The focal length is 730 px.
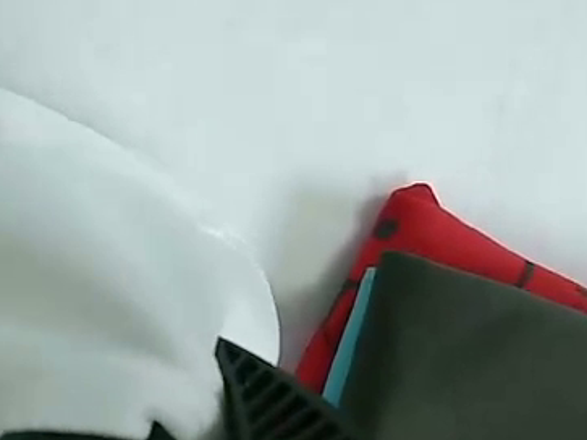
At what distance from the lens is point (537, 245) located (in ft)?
0.894

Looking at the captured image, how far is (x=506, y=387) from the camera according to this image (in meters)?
0.196

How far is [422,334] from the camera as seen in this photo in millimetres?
199

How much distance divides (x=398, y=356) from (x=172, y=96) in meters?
0.115

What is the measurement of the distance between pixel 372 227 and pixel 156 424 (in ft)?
0.511

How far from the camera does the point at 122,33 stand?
0.244 meters

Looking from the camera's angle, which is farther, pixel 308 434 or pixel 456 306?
pixel 456 306

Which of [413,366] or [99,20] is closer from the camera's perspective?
[413,366]

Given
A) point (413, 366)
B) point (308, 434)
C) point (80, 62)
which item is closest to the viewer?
point (308, 434)

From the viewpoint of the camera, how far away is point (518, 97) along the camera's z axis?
27.8 cm

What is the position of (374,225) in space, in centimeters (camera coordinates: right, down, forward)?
(2.8, 0.2, 25.3)

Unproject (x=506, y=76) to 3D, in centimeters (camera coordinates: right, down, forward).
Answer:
(7.8, -5.2, 27.7)

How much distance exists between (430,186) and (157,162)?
9.5 centimetres

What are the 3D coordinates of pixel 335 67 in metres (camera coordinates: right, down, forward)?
(0.015, -0.054, 0.261)

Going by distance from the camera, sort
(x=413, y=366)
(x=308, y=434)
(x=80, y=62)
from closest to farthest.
(x=308, y=434) < (x=413, y=366) < (x=80, y=62)

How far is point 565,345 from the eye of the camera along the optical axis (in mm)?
203

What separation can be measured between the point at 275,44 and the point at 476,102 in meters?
0.076

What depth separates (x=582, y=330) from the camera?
0.205 metres

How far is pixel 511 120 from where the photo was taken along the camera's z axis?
0.904 ft

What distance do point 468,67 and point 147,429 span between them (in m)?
0.205

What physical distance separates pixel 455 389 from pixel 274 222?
8.5cm

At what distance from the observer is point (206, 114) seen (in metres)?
0.247

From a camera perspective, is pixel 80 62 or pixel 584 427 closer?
pixel 584 427
